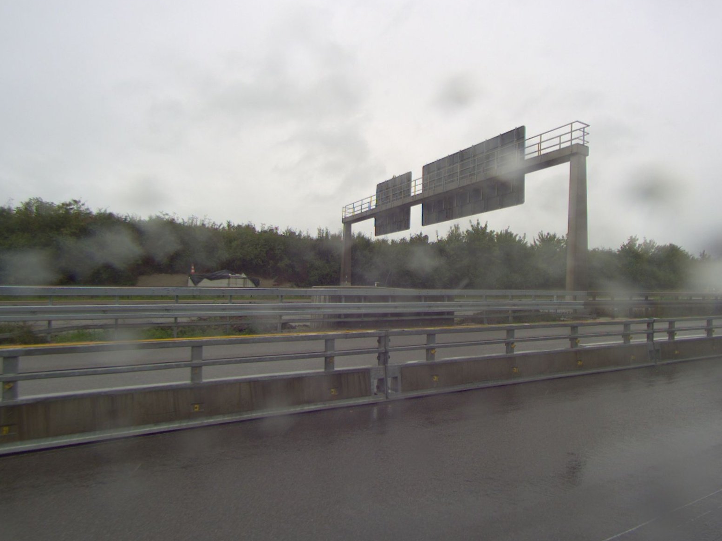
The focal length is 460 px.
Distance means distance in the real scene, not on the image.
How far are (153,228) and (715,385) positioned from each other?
37.1m

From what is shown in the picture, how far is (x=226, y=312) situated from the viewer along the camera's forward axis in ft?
39.7

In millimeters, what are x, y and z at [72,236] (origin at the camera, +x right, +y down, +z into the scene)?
(-20365, -2313, 32443)

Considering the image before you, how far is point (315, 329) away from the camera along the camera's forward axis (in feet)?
38.8

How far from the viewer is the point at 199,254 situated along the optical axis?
3763 centimetres

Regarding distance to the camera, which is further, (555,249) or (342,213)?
(555,249)

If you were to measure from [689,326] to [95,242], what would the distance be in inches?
1404

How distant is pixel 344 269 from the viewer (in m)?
40.8

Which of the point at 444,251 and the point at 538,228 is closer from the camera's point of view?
the point at 444,251

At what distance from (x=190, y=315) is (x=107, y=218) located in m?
28.8

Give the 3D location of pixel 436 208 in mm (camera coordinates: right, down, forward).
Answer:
(5230, -4135, 31518)

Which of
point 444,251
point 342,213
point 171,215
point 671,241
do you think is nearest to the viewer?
point 171,215

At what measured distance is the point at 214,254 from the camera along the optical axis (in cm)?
3812

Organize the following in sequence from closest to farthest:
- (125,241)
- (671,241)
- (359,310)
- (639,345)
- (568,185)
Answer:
(639,345) < (359,310) < (568,185) < (125,241) < (671,241)

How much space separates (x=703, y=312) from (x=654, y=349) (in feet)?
4.60

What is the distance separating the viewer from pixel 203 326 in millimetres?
12043

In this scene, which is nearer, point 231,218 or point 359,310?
point 359,310

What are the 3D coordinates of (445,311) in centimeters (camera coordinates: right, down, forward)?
(294, 135, 1583)

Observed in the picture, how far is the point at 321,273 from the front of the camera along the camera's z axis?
41121mm

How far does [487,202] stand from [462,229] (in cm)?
2618

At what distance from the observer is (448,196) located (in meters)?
30.5

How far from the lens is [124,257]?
33.3m

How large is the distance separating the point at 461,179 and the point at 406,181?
8.02 m
